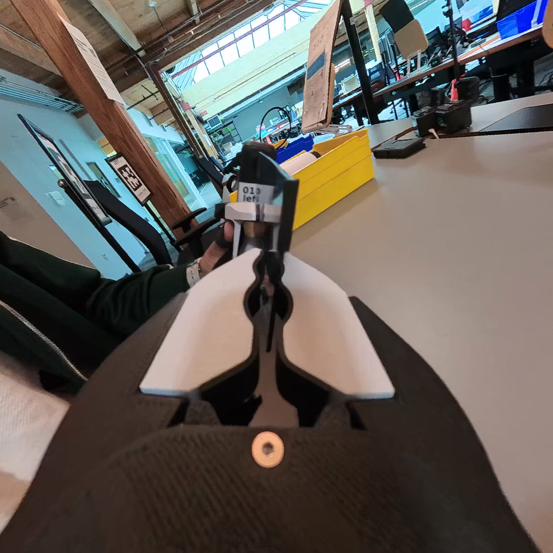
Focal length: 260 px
Judging by eye, the spot at pixel (417, 98) is 284.1 centimetres from the camera.
From the spot at pixel (306, 141) to the spot at pixel (417, 98) it is 279.4 centimetres.
The real-world distance between the spot at pixel (302, 356) and the spot at pixel (39, 56) is approximately 586.5 centimetres.
Ranking the spot at pixel (302, 356) and the spot at pixel (306, 141) by depth, the farther comes out as the spot at pixel (306, 141).
The camera sees the spot at pixel (162, 536) at a depth of 4.1 centimetres.
Seen from the camera, the spot at pixel (241, 286) lies at a depth of 10.0 centimetres.
